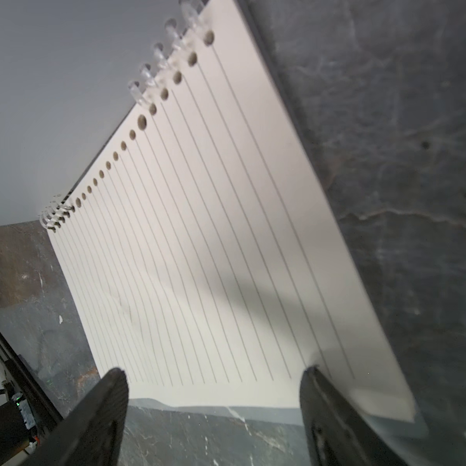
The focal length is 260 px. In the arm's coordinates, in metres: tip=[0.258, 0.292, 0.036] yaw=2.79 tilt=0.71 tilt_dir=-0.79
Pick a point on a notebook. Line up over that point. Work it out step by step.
Notebook: at (218, 288)
Where the gripper would land: (249, 348)
Gap right in the picture ≈ -0.016 m
Gap up in the picture ≈ 0.022 m
Picture right, in the arm's axes = (cos(yaw), sin(yaw)) = (cos(2.79), sin(2.79)) = (-0.939, 0.344)
Picture up, in the arm's axes = (-sin(yaw), cos(yaw)) = (-0.344, -0.939)
Move = gap right × picture right + gap up × picture up = -0.016 × (-0.939, 0.344) + 0.022 × (-0.344, -0.939) = (0.007, -0.026) m
New position = tip + move = (0.258, 0.292) + (0.007, -0.026) = (0.265, 0.266) m
Length of the move = √(0.007² + (-0.026)²) = 0.027 m
Lined up before moving (within 0.02 m)? 0.027 ≥ 0.02, so no
